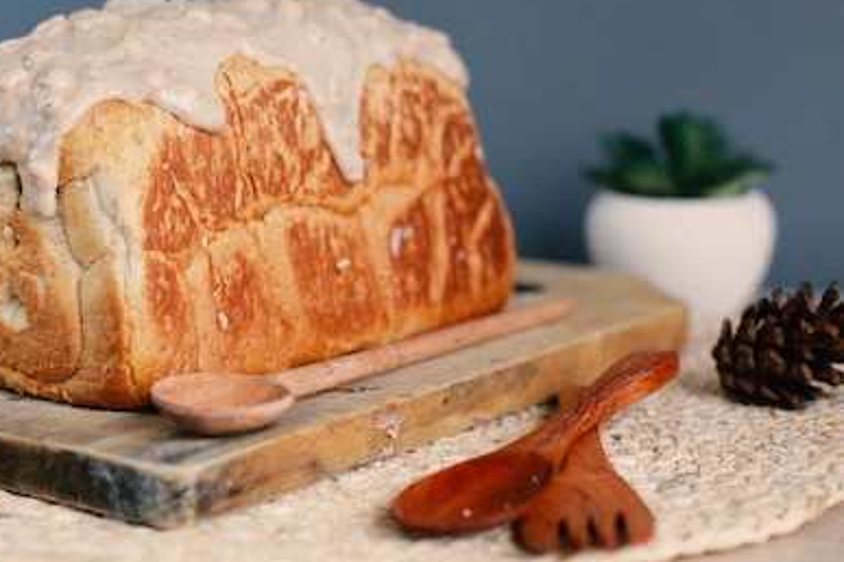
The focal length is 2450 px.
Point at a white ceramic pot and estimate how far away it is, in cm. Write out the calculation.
Location: (688, 245)
Endpoints: (585, 227), (770, 260)
Apparent size = sqrt((770 - 585)**2 + (260 - 227)**2) = 188 px
Real size ~ 7.3 cm
Distance = focal length * real size / apparent size = 2450 * 7.3 / 188 = 95.1 cm
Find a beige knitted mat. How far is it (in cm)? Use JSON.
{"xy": [264, 541], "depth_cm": 67.9}
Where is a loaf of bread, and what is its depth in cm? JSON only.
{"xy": [201, 197], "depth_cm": 76.3}
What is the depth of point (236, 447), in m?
0.699
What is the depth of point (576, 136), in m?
1.048
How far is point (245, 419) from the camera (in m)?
0.701
